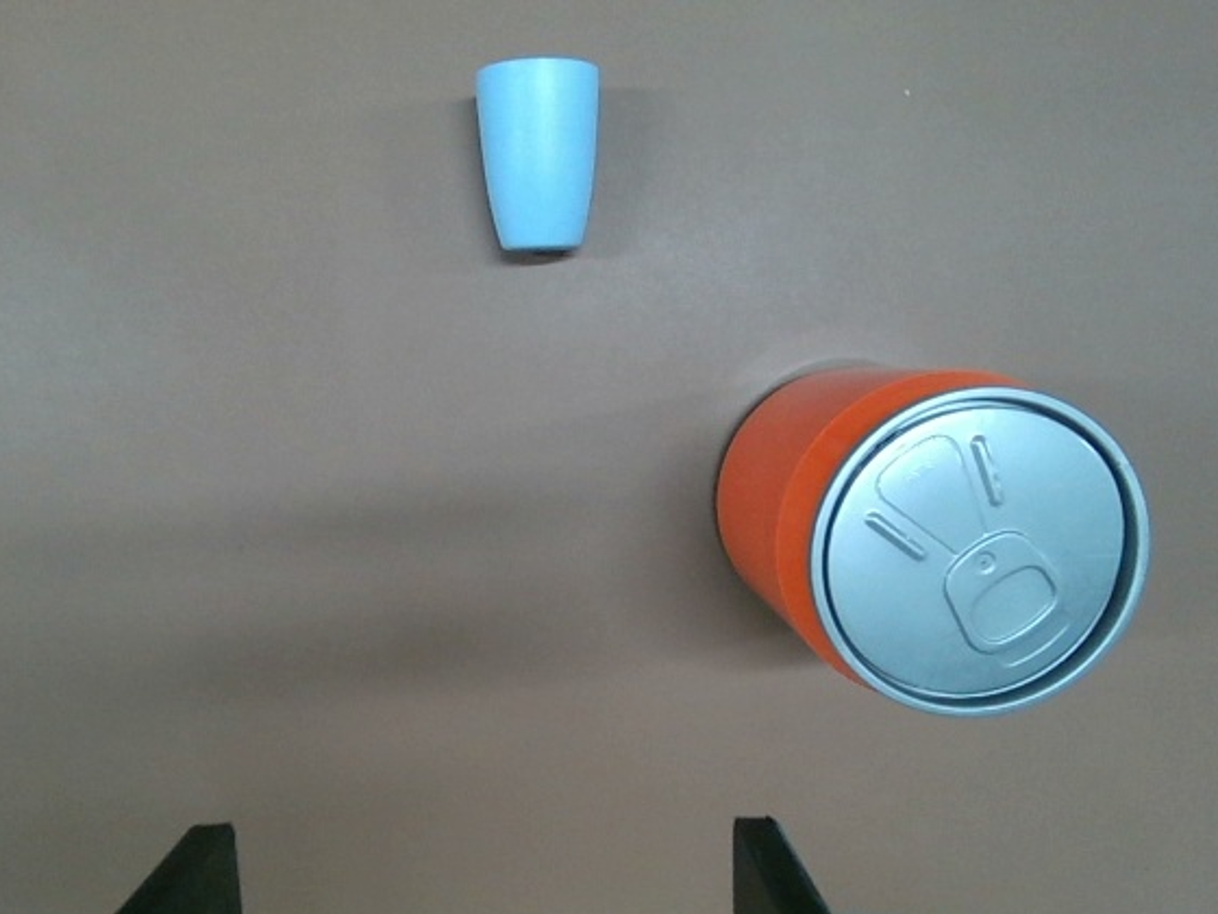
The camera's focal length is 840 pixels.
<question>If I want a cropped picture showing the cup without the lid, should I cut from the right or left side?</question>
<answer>Right.</answer>
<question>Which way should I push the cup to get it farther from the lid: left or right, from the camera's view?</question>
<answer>Left.</answer>
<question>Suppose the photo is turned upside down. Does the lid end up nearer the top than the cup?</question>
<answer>Yes.</answer>
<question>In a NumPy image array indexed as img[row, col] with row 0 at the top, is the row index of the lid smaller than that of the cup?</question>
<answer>No.</answer>
